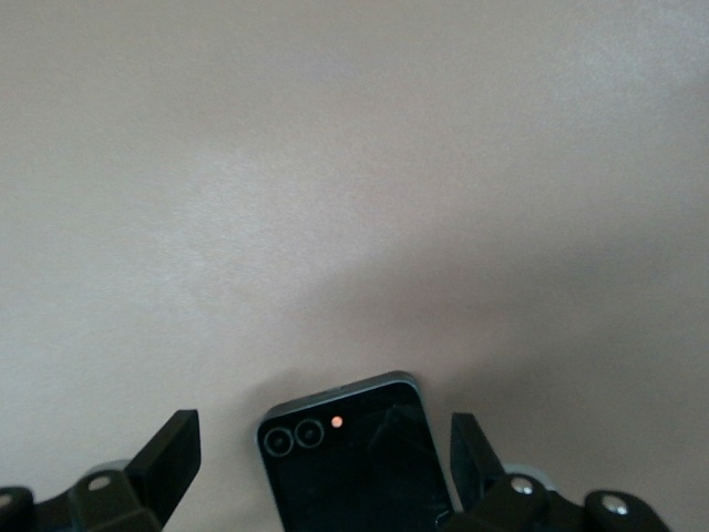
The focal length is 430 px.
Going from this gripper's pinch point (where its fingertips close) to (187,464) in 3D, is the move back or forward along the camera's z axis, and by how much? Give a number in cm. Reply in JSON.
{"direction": "back", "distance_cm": 2.5}

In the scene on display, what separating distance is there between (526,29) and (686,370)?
165 millimetres

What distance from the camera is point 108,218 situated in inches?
7.71

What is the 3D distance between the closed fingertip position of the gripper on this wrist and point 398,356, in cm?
4.5

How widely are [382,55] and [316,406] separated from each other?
0.512 feet

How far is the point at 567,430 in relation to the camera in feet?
0.616

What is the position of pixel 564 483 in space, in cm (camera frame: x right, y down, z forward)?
(9.2, 9.6, 18.8)

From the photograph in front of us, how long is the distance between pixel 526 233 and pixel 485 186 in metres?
0.027

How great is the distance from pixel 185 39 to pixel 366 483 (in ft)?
0.699

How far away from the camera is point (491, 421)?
0.621 ft

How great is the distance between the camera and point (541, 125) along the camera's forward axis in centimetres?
18.7

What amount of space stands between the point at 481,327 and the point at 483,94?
103 millimetres

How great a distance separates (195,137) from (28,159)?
0.262ft

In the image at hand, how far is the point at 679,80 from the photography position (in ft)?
0.607

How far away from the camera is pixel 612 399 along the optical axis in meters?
0.187

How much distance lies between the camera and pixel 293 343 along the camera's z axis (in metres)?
0.193

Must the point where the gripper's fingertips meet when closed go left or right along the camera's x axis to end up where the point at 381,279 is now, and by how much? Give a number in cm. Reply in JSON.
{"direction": "right", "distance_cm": 2.2}

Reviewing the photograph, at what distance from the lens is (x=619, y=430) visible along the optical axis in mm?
187

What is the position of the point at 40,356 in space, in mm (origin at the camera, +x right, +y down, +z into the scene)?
(-147, 41, 197)

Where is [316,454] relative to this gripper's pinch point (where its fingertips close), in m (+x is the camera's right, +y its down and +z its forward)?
(-0.007, 0.020, 0.018)

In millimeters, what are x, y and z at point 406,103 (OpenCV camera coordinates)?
(22, -73, 190)

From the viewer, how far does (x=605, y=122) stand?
18.6cm
